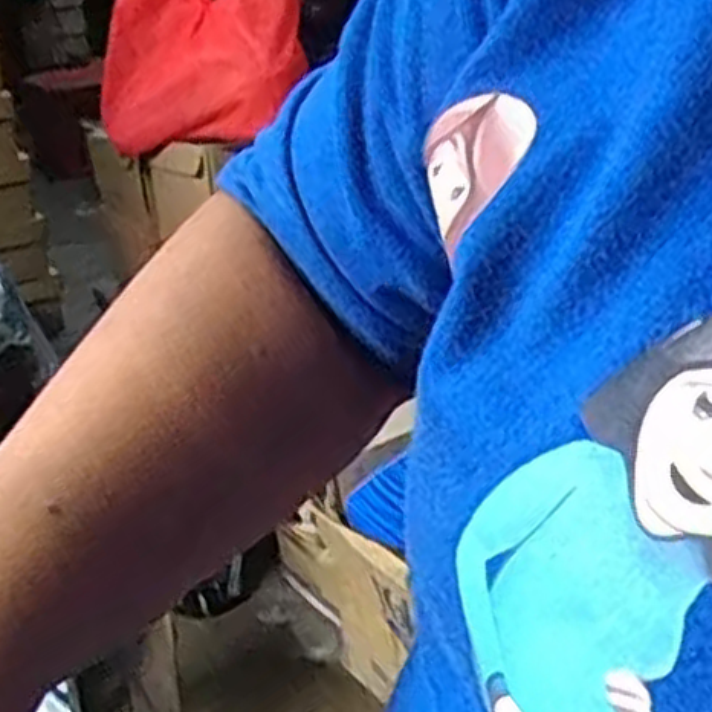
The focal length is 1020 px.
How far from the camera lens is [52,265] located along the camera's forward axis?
191.3 centimetres

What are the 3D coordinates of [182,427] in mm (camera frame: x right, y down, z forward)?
(-49, 20, 283)

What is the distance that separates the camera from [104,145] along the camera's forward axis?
1348 mm

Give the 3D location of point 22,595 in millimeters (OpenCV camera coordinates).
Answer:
(-80, 57, 240)

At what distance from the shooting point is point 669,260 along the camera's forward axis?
18.1 centimetres

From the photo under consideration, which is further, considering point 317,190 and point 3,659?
point 317,190

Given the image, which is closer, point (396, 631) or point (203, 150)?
point (396, 631)

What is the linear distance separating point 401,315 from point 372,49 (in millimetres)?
76

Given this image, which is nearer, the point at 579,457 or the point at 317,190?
the point at 579,457

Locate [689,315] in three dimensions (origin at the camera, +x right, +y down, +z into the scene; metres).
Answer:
(0.056, -0.007, 0.174)

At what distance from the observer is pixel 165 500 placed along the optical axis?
0.915 feet

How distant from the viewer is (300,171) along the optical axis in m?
0.309

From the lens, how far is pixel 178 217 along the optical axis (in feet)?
4.045

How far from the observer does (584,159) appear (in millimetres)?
200

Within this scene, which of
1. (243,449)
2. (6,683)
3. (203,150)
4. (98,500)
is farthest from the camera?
(203,150)

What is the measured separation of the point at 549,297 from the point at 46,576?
5.52 inches

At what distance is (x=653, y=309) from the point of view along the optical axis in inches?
7.02

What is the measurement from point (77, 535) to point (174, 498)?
33 mm

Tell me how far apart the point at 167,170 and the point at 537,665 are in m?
1.060

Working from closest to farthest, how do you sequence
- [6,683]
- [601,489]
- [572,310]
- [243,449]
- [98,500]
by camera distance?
[601,489] < [572,310] < [6,683] < [98,500] < [243,449]

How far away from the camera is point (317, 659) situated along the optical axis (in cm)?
110.5

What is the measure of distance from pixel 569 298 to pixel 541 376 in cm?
1.6

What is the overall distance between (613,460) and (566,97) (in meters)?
0.081
